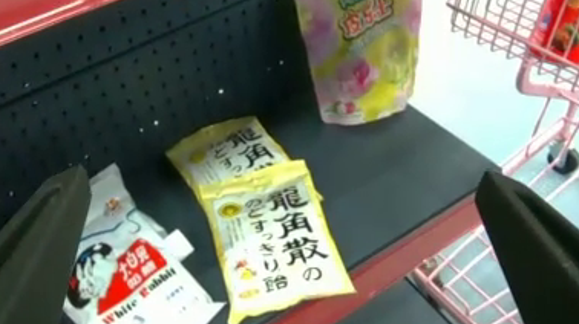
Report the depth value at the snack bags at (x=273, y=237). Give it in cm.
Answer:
55.0 centimetres.
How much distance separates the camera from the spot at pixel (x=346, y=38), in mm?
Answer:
648 millimetres.
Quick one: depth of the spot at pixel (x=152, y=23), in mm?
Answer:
576 millimetres.
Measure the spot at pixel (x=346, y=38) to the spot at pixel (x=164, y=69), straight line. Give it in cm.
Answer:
22.7 centimetres.
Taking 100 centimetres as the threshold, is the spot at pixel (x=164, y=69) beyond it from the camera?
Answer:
No.
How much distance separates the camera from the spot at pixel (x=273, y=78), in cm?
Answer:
71.8 centimetres.
